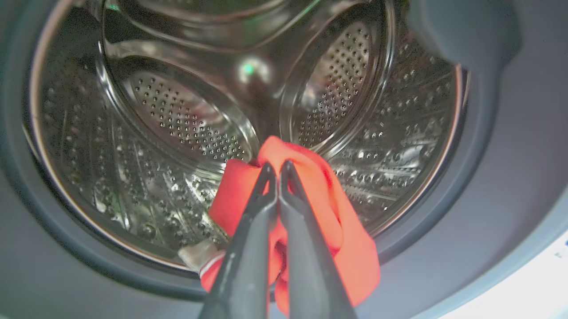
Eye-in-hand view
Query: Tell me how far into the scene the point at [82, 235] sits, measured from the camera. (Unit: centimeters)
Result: 15.7 cm
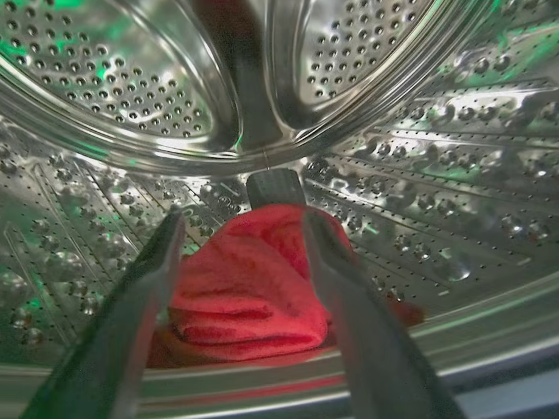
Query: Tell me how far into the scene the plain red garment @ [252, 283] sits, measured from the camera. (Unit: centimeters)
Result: 20.0 cm
